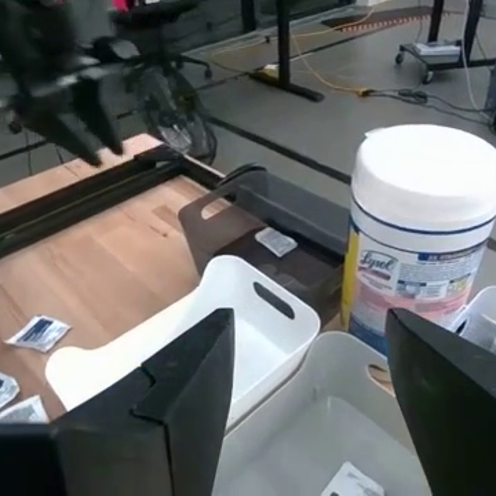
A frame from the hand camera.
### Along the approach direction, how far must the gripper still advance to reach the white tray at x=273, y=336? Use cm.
29.7 centimetres.

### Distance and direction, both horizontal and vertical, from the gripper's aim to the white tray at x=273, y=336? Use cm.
Left by 1.4 centimetres, down by 18.8 centimetres.

